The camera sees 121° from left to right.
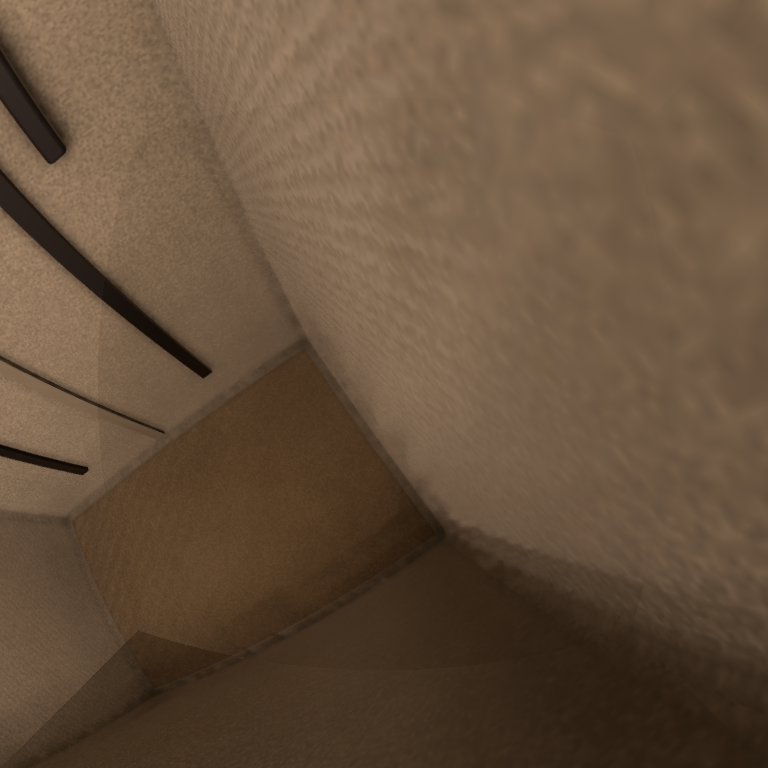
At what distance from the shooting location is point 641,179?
52 millimetres

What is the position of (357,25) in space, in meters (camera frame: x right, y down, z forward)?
(-0.009, -0.121, 0.080)

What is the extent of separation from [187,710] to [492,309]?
109.4 centimetres

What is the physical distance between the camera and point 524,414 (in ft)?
0.543

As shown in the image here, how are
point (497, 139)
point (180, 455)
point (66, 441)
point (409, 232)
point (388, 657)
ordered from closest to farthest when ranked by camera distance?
point (497, 139)
point (409, 232)
point (388, 657)
point (66, 441)
point (180, 455)

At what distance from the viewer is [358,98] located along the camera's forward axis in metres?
0.114

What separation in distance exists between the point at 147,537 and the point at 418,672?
1.281 m

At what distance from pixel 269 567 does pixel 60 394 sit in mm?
860

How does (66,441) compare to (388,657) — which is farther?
(66,441)

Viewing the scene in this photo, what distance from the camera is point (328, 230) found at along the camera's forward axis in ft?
0.868

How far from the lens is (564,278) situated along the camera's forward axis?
9.2 cm

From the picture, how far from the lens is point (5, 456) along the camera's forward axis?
2.154 feet

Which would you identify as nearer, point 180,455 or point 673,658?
point 673,658

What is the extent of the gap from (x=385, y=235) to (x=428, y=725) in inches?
14.80

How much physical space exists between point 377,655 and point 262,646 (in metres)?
0.842

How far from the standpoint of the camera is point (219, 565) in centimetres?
110.0

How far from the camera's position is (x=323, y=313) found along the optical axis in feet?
1.856

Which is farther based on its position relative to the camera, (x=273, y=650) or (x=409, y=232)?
(x=273, y=650)

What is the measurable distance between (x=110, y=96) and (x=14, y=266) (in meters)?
0.365

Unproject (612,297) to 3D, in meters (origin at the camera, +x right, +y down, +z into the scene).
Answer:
(0.059, -0.022, 0.079)

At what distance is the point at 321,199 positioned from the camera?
0.232 m

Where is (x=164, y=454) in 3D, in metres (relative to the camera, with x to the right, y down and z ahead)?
(-0.863, 0.277, 1.238)

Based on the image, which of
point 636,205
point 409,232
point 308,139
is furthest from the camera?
point 308,139
